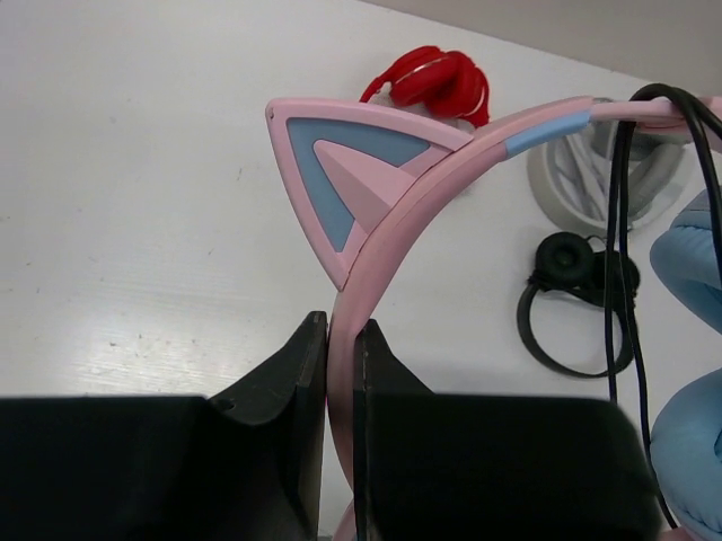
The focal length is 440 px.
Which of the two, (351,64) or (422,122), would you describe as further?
(351,64)

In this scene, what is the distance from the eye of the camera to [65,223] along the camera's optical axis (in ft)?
1.492

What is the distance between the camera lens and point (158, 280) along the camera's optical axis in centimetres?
46.0

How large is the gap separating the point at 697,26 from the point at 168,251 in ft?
2.603

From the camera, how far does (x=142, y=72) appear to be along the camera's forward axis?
526 millimetres

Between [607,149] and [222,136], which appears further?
[607,149]

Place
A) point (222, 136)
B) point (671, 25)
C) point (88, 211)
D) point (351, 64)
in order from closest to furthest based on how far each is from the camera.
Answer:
1. point (88, 211)
2. point (222, 136)
3. point (351, 64)
4. point (671, 25)

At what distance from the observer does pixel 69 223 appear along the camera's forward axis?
45.5cm

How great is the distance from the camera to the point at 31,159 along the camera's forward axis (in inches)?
18.32

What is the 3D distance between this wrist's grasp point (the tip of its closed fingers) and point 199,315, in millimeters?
351

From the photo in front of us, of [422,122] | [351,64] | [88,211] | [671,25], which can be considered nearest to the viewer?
[422,122]

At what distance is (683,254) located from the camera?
0.433 ft

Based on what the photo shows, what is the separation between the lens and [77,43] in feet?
1.700

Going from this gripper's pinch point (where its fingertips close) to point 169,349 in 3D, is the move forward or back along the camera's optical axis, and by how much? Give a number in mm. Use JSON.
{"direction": "forward", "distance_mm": 293}

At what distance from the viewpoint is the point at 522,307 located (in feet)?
1.760

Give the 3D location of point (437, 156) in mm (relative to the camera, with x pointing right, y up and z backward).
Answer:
(19, 29, -109)

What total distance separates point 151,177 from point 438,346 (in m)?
0.375

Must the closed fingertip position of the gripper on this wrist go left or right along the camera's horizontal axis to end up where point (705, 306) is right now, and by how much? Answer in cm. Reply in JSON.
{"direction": "right", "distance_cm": 11.7}

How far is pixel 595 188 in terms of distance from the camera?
60.2cm

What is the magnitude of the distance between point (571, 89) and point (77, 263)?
2.371ft

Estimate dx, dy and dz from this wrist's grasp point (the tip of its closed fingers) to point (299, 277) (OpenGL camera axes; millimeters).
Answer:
(-63, 13, -347)

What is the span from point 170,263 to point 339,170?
40.8 cm

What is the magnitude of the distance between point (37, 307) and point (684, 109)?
0.511m

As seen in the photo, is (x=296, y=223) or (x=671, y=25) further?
(x=671, y=25)

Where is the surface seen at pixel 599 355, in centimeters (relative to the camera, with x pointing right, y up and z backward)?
(30.2, -10.3, -55.6)

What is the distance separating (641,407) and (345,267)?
56.9 centimetres

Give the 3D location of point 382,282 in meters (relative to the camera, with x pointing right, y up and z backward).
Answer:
(0.006, -0.002, -0.119)
